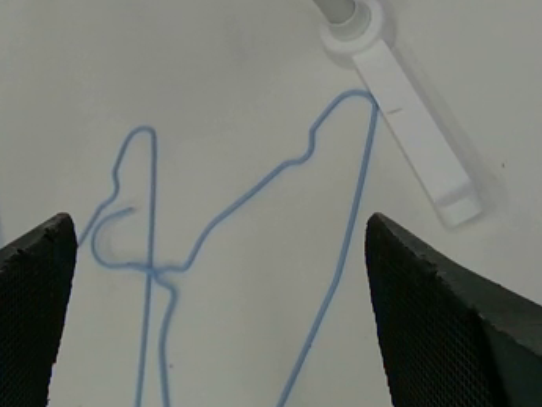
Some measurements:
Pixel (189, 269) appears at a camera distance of 52.4 centimetres.
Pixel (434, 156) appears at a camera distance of 44.1 centimetres.
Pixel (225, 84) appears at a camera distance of 56.7 centimetres.
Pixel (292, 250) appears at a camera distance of 48.9 centimetres.
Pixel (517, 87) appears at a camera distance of 44.9 centimetres.
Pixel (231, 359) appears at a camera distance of 48.4 centimetres.
